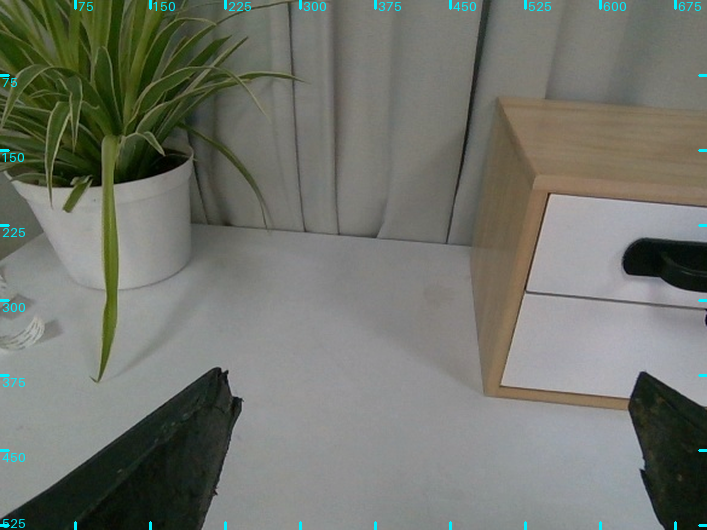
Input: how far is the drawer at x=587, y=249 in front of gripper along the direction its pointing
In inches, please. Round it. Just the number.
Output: 9
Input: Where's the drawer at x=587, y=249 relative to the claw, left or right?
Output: right
